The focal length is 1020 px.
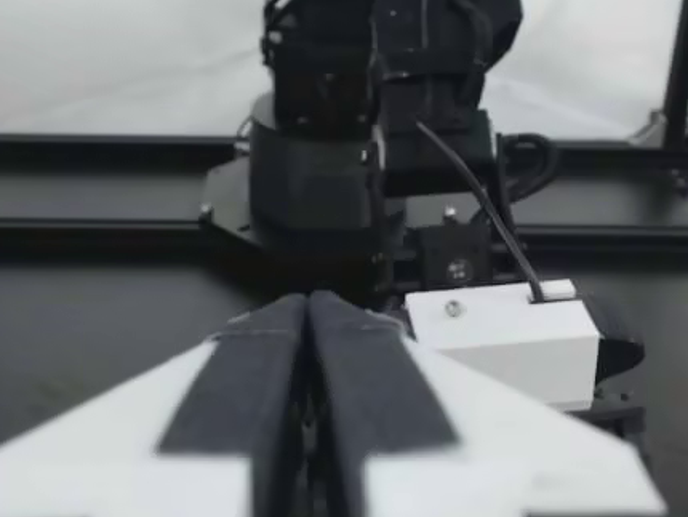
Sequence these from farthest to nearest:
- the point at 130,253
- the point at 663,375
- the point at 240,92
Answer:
1. the point at 240,92
2. the point at 130,253
3. the point at 663,375

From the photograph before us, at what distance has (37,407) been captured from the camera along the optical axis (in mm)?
602

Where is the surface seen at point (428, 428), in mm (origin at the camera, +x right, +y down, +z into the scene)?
(6, 12, 75)

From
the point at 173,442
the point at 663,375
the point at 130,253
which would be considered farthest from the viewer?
the point at 130,253

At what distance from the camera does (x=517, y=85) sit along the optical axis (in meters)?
0.953

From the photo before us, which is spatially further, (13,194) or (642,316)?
(13,194)

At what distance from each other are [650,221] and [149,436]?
78.7cm

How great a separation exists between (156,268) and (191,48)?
0.912ft

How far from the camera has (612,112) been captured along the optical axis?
0.951 metres

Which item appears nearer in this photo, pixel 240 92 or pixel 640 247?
pixel 640 247

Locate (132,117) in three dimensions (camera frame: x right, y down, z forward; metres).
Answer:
(-0.201, -0.134, 0.968)

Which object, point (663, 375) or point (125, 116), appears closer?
point (663, 375)

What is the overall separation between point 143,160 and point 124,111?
93 mm

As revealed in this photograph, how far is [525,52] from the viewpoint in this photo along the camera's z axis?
0.938 metres

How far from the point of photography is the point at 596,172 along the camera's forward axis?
0.895m

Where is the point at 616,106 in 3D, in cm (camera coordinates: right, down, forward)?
(25.1, -14.0, 94.8)

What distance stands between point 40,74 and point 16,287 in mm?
301

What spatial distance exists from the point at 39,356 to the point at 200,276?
13.5 cm

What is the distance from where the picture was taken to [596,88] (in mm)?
944

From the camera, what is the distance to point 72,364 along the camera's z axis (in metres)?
0.640

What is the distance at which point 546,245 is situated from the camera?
77.2cm

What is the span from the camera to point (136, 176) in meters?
0.870

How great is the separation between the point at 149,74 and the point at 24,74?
0.116 meters
